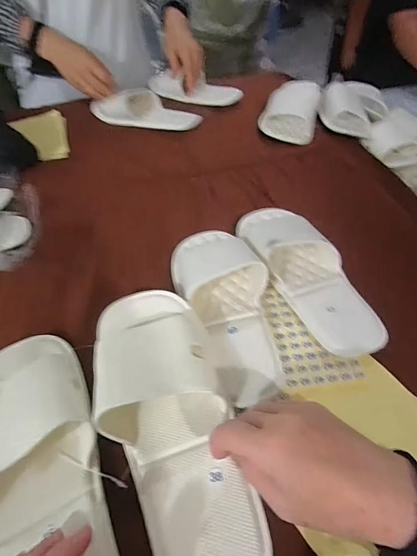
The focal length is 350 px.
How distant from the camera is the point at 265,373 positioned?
35.0 cm

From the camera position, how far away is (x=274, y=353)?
36.7 centimetres

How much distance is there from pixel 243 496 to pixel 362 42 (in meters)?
1.592

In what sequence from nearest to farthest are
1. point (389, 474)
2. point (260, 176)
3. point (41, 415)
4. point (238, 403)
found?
point (389, 474) → point (41, 415) → point (238, 403) → point (260, 176)

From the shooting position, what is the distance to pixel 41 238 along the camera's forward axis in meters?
0.509

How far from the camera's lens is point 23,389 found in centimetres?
31.3

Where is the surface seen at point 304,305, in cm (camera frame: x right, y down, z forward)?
(11.3, 3.2, 40.4)

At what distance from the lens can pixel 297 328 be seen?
396 millimetres

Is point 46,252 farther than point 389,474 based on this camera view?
Yes

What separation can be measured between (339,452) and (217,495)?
120 mm

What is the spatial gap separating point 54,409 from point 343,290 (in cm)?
33.1

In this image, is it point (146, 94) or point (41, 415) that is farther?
point (146, 94)

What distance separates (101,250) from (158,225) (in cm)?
9.1

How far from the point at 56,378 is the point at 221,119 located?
1.994ft

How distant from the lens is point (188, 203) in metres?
0.542

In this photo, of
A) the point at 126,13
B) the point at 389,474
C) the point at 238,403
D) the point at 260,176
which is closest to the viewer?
the point at 389,474

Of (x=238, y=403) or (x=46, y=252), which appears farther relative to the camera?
(x=46, y=252)

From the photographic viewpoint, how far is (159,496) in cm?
28.6

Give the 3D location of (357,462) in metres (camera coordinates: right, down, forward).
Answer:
(0.094, 0.117, 0.219)

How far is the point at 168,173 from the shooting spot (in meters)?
0.592

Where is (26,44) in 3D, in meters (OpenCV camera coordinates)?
(-0.373, -0.478, 0.708)

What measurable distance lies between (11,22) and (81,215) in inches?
18.62

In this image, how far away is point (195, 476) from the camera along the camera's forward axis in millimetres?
293
